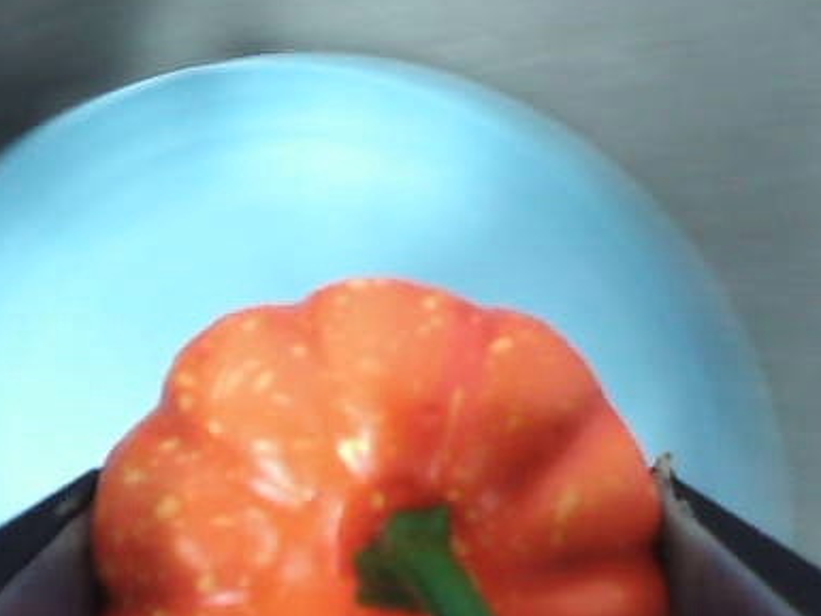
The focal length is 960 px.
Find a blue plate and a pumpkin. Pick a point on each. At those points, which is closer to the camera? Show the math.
Blue plate: pixel (299, 227), depth ≈ 24.0 cm
Pumpkin: pixel (384, 546), depth ≈ 10.0 cm
Depths: 10.0 < 24.0
Closer: pumpkin
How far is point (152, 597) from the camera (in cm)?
10.4
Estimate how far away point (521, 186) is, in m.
0.235
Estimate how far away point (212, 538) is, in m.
0.103
